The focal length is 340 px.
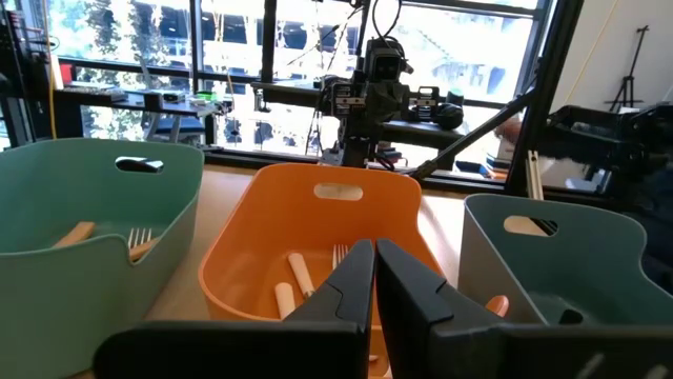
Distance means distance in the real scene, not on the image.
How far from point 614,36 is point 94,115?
14.338 ft

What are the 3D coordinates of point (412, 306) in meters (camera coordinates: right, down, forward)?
(0.014, 0.022, 0.067)

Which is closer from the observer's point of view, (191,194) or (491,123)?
(191,194)

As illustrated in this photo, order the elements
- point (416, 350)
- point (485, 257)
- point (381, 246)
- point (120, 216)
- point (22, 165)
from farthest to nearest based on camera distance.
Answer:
point (120, 216), point (22, 165), point (485, 257), point (381, 246), point (416, 350)

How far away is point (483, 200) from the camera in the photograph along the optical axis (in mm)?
398

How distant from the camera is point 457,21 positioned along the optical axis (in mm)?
2790

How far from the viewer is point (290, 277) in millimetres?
397

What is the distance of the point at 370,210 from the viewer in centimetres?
43.4

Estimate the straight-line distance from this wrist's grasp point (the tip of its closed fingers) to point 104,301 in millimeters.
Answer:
233

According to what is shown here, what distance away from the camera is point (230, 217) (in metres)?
0.263

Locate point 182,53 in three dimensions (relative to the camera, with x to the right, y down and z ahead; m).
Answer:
(-1.327, -1.179, 2.854)

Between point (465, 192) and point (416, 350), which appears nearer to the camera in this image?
point (416, 350)

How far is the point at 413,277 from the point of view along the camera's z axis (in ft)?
0.252

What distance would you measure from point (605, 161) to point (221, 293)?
83.8 centimetres

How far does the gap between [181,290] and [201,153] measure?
170 mm

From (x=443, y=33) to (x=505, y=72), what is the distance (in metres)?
0.645

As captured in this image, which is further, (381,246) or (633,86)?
(633,86)

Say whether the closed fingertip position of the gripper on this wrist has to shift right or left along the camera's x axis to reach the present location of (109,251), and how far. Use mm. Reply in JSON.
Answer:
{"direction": "left", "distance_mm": 168}

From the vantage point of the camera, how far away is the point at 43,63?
1870 millimetres

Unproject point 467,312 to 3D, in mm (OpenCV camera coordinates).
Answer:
(23, 22, 62)

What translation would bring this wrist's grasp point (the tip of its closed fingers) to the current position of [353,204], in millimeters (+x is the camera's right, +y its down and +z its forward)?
(8, -4, 323)

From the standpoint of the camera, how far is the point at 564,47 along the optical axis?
0.653 m

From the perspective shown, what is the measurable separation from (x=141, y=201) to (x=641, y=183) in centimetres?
97.2

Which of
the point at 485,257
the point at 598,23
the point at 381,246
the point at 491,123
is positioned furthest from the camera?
the point at 598,23

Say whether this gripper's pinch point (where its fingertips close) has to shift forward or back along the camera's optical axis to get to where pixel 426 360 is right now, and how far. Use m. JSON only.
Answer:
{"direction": "back", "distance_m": 0.048}

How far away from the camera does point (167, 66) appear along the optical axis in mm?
2888

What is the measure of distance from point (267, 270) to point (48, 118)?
2455mm
